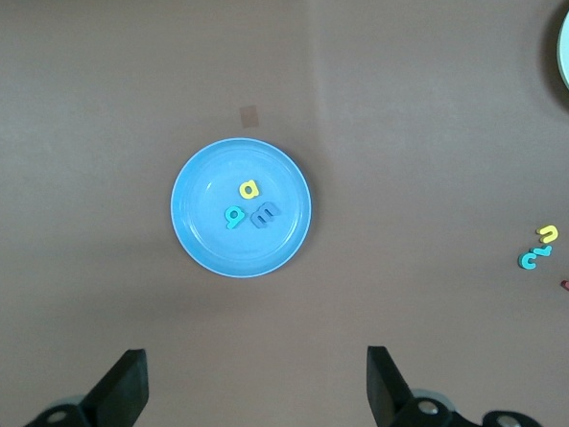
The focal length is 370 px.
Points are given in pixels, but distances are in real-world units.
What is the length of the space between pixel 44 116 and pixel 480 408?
79.9cm

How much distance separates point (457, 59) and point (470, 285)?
0.331 metres

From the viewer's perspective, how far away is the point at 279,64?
524 millimetres

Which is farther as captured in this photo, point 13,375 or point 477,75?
point 13,375

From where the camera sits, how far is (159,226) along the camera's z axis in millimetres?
551

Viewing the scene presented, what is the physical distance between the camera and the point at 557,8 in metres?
0.516

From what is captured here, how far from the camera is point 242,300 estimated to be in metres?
0.565

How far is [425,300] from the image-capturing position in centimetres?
56.5

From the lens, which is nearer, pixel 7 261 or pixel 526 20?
pixel 526 20

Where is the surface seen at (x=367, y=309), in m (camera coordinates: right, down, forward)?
(0.127, 0.146, 0.566)

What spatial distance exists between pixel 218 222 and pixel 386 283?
26.8cm

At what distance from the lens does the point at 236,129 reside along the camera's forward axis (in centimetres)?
53.4

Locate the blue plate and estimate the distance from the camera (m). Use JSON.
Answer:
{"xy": [241, 206], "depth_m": 0.542}

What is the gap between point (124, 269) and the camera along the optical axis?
1.834ft

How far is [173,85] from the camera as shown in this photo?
0.527 m

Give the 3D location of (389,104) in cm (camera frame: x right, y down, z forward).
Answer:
(14.9, -15.6, 53.1)

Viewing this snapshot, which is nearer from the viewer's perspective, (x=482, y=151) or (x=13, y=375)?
(x=482, y=151)

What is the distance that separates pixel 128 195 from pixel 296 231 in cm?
25.3
